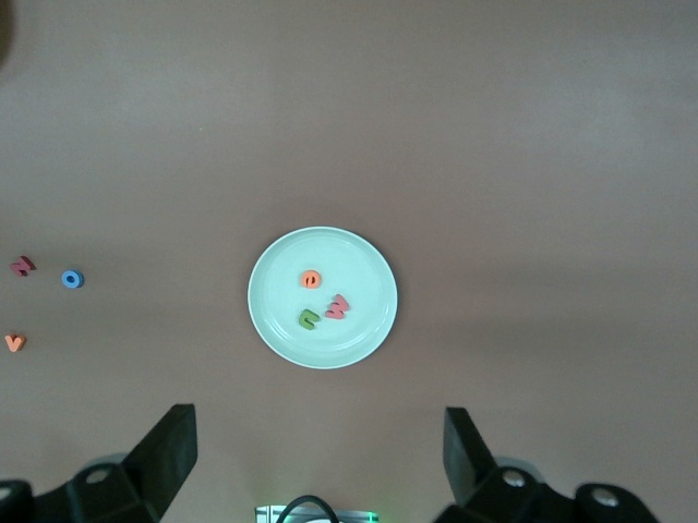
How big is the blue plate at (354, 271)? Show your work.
Actual size ≈ 19.7 cm
Edges: (248, 298), (396, 298)
Apparent size = 396 − 248 = 148 px
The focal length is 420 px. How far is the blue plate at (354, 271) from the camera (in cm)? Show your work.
Depth = focal length × actual size / apparent size = 420 × 19.7 / 148 = 55.9 cm
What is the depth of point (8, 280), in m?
0.59
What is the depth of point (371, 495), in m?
0.65
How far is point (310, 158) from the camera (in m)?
0.54
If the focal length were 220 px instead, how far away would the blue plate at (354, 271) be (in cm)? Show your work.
Depth = focal length × actual size / apparent size = 220 × 19.7 / 148 = 29.3 cm
